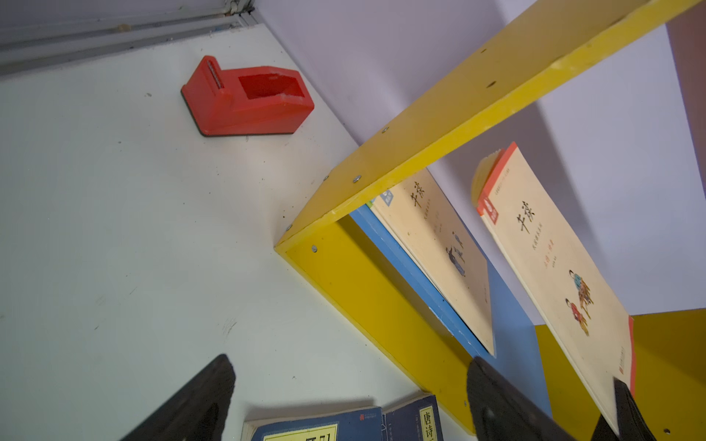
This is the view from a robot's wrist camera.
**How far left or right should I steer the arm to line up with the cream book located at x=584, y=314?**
Roughly 24.2 cm to the right for the cream book located at x=584, y=314.

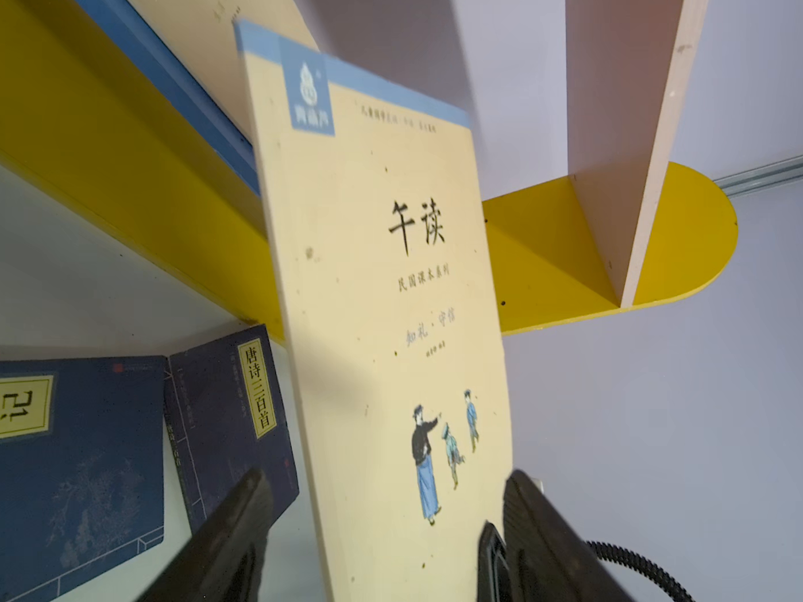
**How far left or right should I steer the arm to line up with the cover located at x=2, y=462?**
Roughly 21.3 cm to the left for the cover located at x=2, y=462.

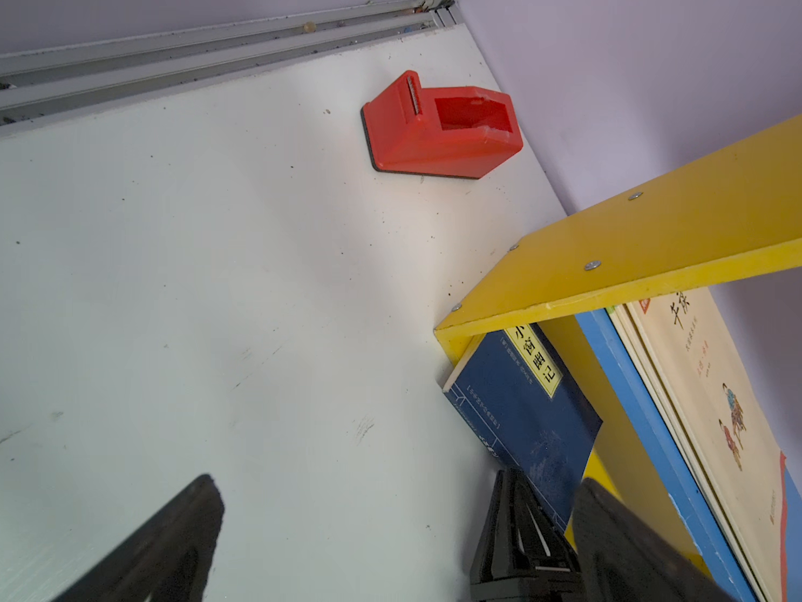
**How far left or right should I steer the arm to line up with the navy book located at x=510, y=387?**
Roughly 10.8 cm to the right for the navy book located at x=510, y=387.

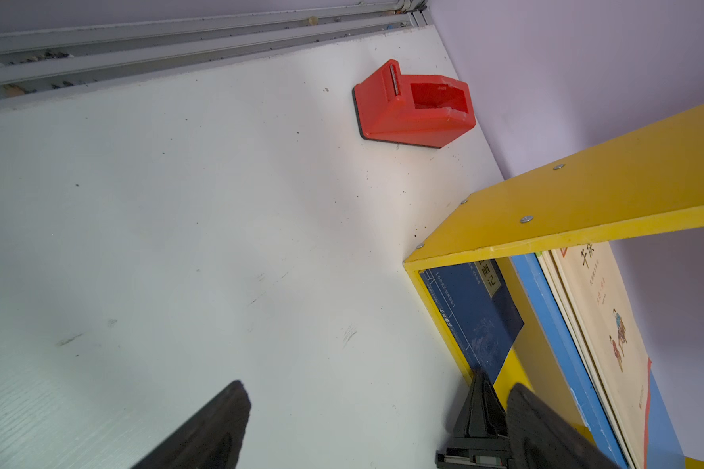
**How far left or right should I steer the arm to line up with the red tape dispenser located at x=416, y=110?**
Roughly 4.4 cm to the right for the red tape dispenser located at x=416, y=110.

